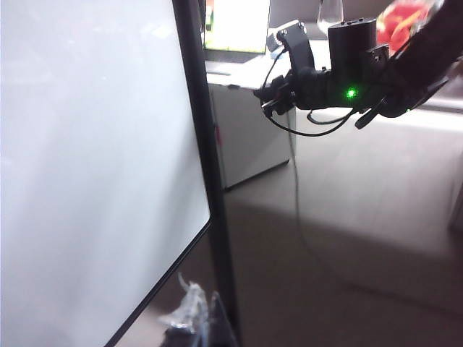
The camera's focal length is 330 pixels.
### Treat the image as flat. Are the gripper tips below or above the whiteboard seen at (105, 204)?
below

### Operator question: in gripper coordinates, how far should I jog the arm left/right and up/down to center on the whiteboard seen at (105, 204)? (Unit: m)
left 0.150 meters; down 0.141 meters

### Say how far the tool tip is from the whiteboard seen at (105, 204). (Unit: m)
0.331 meters

